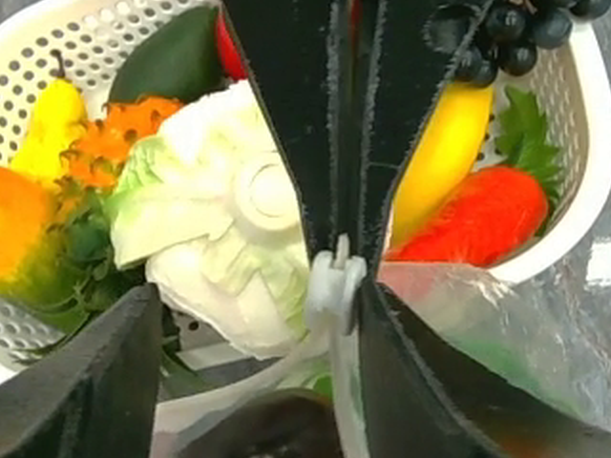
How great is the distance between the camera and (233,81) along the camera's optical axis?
1.438 feet

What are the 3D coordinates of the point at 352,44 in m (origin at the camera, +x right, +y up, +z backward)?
(0.008, 0.031, -0.125)

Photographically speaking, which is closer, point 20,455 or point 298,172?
point 20,455

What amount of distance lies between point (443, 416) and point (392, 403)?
29mm

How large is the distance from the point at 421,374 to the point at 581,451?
2.8 centimetres

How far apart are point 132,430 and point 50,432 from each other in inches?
1.62

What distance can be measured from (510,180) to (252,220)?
13.1cm

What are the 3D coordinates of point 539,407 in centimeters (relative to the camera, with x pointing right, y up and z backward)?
(2.9, -2.2, -9.4)

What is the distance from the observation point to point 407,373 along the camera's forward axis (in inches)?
4.15

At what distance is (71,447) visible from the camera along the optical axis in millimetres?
82

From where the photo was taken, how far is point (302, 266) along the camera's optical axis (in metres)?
0.30

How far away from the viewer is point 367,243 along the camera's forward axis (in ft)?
0.50

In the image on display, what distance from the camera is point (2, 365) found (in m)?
0.38

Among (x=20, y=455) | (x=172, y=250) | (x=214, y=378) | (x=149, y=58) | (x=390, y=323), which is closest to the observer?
(x=20, y=455)

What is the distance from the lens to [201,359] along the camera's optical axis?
1.137 ft

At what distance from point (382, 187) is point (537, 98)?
10.82 inches

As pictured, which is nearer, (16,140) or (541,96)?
(541,96)

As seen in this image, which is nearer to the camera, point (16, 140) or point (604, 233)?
point (604, 233)

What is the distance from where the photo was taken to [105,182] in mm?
362

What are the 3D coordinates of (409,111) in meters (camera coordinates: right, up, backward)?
(0.018, 0.020, -0.129)

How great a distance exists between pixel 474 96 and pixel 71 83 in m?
0.27

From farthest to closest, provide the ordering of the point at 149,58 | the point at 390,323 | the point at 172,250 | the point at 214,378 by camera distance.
the point at 149,58, the point at 214,378, the point at 172,250, the point at 390,323

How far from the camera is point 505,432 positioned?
0.08m
